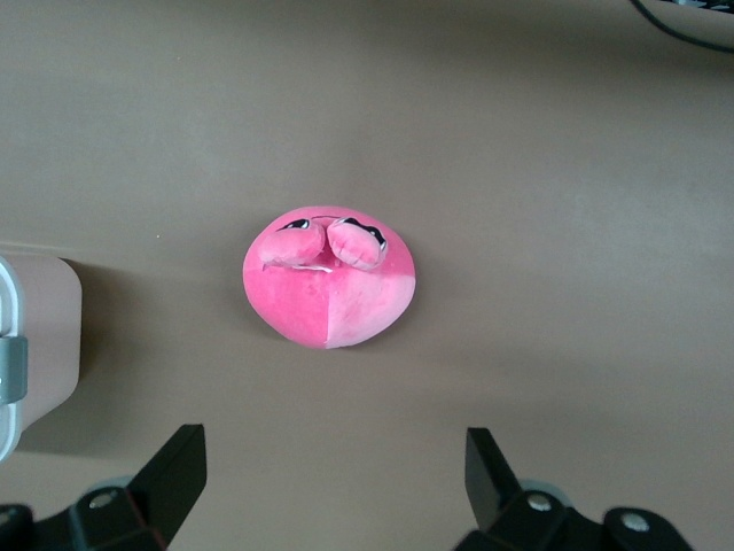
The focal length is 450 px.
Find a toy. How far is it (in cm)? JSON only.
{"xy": [327, 272], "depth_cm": 42.0}
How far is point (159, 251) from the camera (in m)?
0.558
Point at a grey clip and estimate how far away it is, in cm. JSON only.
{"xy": [14, 347], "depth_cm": 40.6}
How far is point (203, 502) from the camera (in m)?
0.589
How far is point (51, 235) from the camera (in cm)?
55.6
